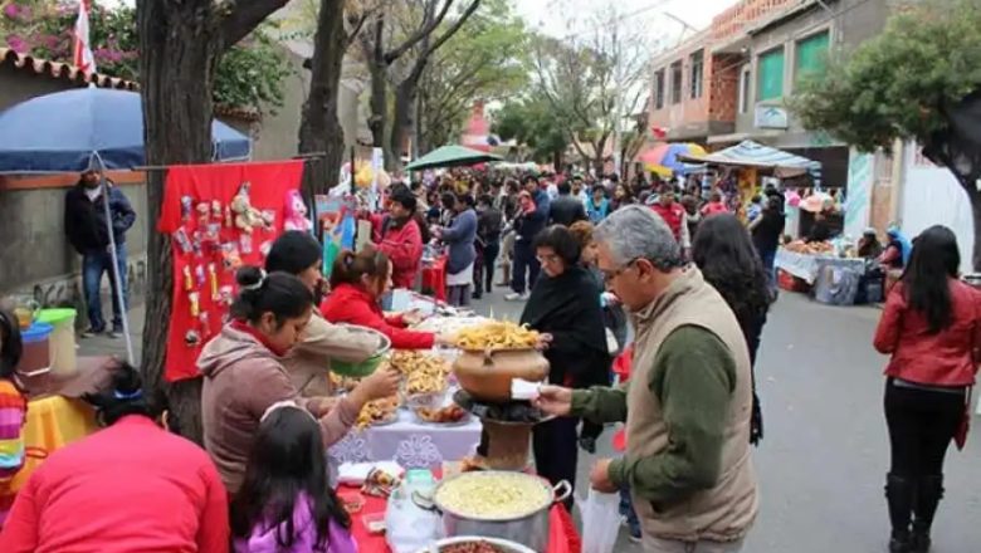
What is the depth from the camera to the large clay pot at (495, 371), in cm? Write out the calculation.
Edge pixels: (453, 371), (549, 368)
True size across the view ≈ 39.2 cm
Size in pixels = √((549 − 453)² + (371 − 368)²) = 96 px
Focal length ≈ 910 px
Depth = focal length × true size ÷ size in pixels = 910 × 39.2 ÷ 96 = 371.6 cm
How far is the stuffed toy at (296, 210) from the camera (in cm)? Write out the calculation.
Edge pixels: (297, 190), (297, 230)
True size across the view ≈ 29.7 cm
Size in pixels = 230 − 190 = 40 px
Depth = focal length × true size ÷ size in pixels = 910 × 29.7 ÷ 40 = 675.7 cm
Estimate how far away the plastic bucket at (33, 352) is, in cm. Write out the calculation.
Edge pixels: (36, 321), (32, 375)
True size across the view ≈ 32.6 cm
Size in pixels = √((36 − 32)² + (375 − 321)²) = 54 px
Depth = focal length × true size ÷ size in pixels = 910 × 32.6 ÷ 54 = 549.4 cm
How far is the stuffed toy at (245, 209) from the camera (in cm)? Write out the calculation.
Edge pixels: (242, 185), (264, 226)
True size across the view ≈ 30.6 cm
Size in pixels = √((264 − 242)² + (226 − 185)²) = 47 px
Depth = focal length × true size ÷ size in pixels = 910 × 30.6 ÷ 47 = 592.5 cm
